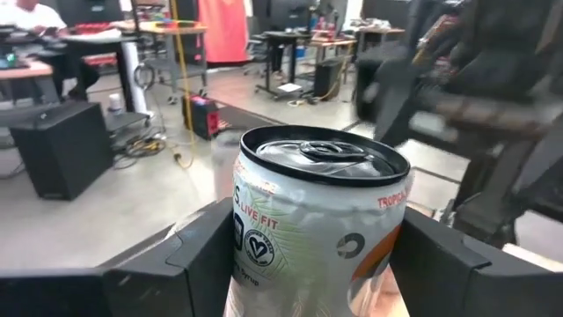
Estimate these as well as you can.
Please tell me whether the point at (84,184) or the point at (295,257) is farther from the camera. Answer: The point at (84,184).
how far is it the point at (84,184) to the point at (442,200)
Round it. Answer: About 2.9 metres.
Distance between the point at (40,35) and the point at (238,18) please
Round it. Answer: About 3.7 metres.
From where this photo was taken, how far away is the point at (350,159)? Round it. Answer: About 0.1 metres.
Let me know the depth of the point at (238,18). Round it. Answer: About 5.4 metres.
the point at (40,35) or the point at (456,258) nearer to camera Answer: The point at (456,258).
